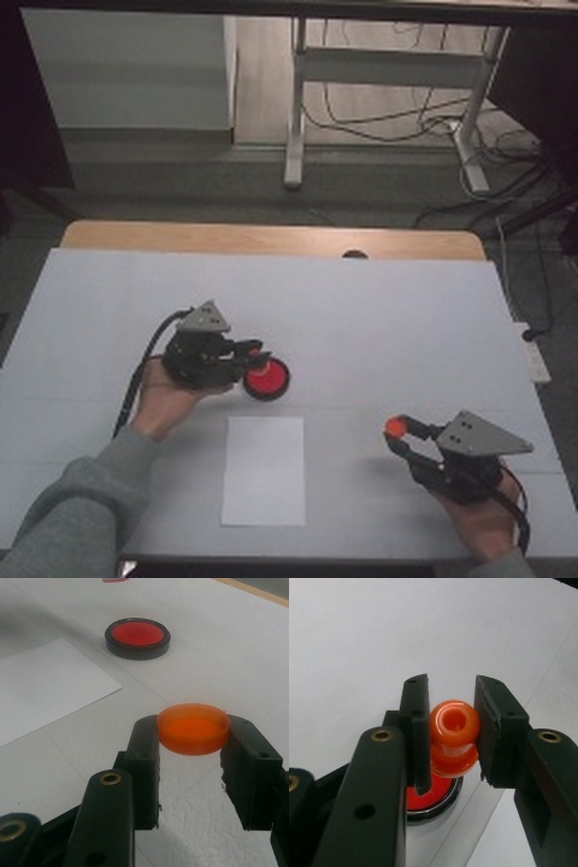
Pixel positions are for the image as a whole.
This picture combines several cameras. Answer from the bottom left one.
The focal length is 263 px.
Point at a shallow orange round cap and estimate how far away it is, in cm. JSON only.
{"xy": [193, 726], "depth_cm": 8.6}
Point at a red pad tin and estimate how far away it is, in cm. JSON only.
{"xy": [138, 636], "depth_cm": 27.1}
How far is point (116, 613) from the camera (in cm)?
33.1
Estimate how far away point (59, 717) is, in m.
0.198
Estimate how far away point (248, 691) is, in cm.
24.1
